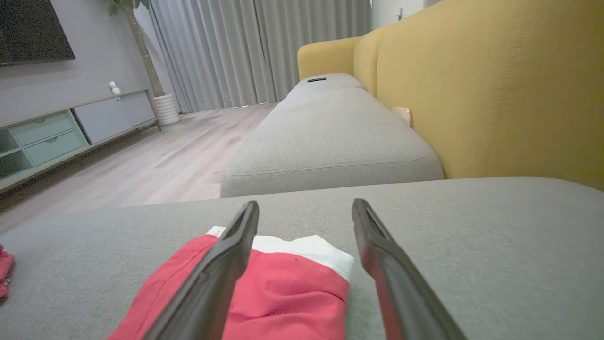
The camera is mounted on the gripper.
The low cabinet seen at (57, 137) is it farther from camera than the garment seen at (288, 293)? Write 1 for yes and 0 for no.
1

